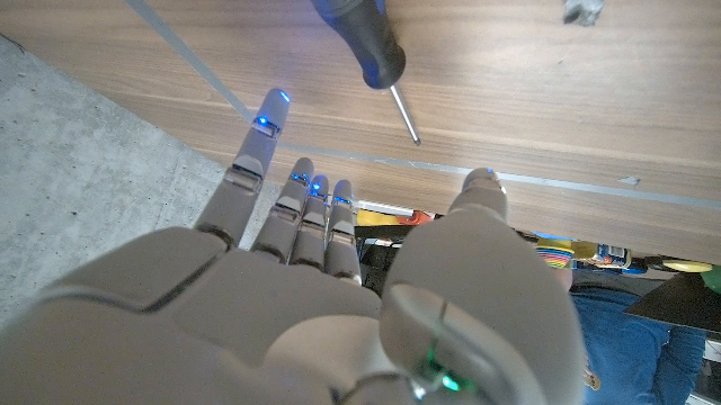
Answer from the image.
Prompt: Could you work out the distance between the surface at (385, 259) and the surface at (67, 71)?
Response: 88.8 cm.

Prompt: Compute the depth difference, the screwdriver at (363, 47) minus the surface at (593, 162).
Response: -9.7 cm.

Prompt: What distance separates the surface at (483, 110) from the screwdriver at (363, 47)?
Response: 11.7 cm.

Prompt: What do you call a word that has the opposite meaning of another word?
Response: An antonym

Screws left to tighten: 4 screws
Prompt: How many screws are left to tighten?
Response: 4 screws

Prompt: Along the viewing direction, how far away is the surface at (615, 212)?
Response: 32.9 cm.

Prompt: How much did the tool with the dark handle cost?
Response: I can't tell its price from the photo.

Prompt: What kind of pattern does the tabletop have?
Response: The tabletop has a streaky wood-grain pattern.

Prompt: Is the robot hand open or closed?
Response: It is open.

